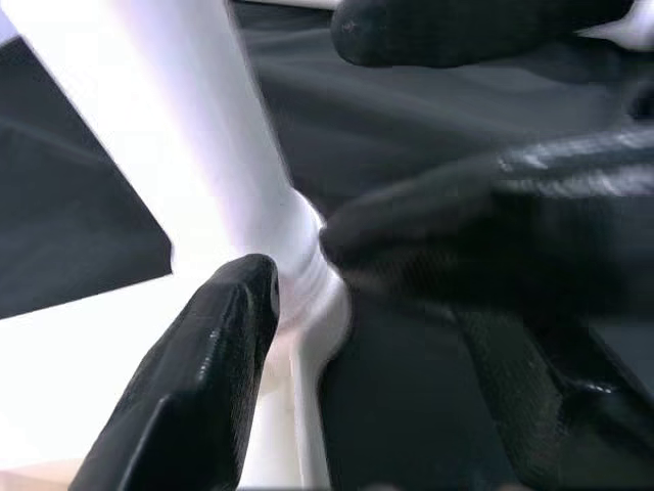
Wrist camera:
Q1. whether the spot at pixel (503, 46) is farther from the viewer than the spot at pixel (230, 421)
A1. Yes.

Q2. In this picture, how far from the camera is the spot at pixel (221, 202), in m?
A2. Approximately 0.103 meters.

Q3. I'd like the distance from the camera to the spot at pixel (501, 356). Answer in m.
A3. Approximately 0.072 meters.

